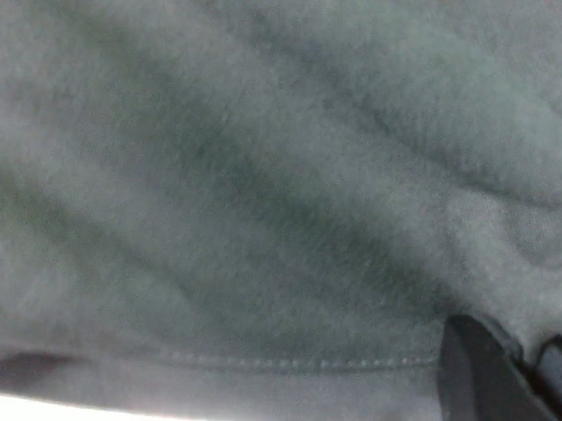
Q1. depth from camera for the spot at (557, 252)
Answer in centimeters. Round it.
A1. That's 11 cm.

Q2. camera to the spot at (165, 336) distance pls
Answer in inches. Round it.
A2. The spot at (165, 336) sits about 5 in away.

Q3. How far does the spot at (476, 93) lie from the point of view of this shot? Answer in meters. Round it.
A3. Somewhere near 0.10 m.

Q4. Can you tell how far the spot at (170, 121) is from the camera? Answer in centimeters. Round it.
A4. About 11 cm from the camera.

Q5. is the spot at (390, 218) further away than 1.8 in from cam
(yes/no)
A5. yes

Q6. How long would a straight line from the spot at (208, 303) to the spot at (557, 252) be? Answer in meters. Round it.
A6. They're about 0.07 m apart.

